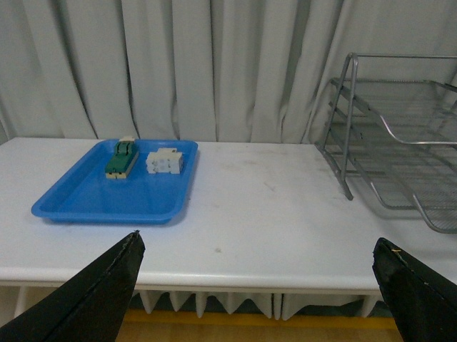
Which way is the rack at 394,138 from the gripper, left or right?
right
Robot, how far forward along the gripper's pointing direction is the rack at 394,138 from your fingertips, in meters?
0.33 m
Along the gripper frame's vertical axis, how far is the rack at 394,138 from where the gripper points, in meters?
down 0.10 m
